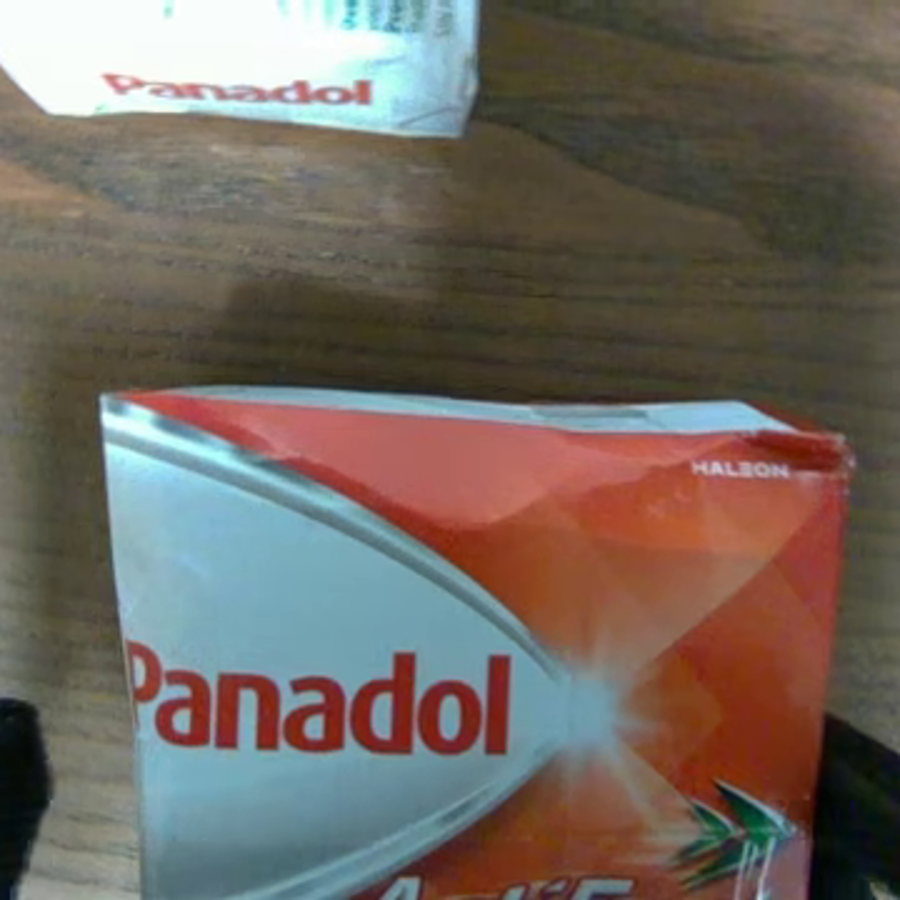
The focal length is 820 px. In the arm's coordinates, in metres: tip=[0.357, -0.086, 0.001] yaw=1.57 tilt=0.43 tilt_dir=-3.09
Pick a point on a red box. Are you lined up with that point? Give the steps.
Red box: at (471, 653)
Spot straight below the gripper: (367, 738)
Gap right in the image ~ 0.010 m
Gap up in the image ~ 0.016 m
Image right, in the arm's axes = (cos(yaw), sin(yaw)) = (cos(1.57), sin(1.57)) = (0.001, 1.000)
Image up, in the arm's axes = (-sin(yaw), cos(yaw)) = (-1.000, 0.001)
Move = gap right * image right + gap up * image up = 0.010 * (0.001, 1.000) + 0.016 * (-1.000, 0.001) = (-0.016, 0.010) m
New position = tip + move = (0.357, -0.086) + (-0.016, 0.010) = (0.341, -0.076) m
Length of the move = sqrt((-0.016)**2 + 0.010**2) = 0.019 m
Lined up (within 0.02 m)? 0.019 < 0.02, so yes
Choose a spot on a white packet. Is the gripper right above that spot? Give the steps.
White packet: at (233, 58)
Spot straight below the gripper: (367, 738)
Gap right in the image ~ -0.013 m
Gap up in the image ~ 0.072 m
Image right, in the arm's axes = (cos(yaw), sin(yaw)) = (cos(1.57), sin(1.57)) = (0.001, 1.000)
Image up, in the arm's axes = (-sin(yaw), cos(yaw)) = (-1.000, 0.001)
Move = gap right * image right + gap up * image up = -0.013 * (0.001, 1.000) + 0.072 * (-1.000, 0.001) = (-0.072, -0.013) m
New position = tip + move = (0.357, -0.086) + (-0.072, -0.013) = (0.285, -0.099) m
Length of the move = sqrt((-0.072)**2 + (-0.013)**2) = 0.073 m
Lined up (within 0.02 m)? 0.073 >= 0.02, so no
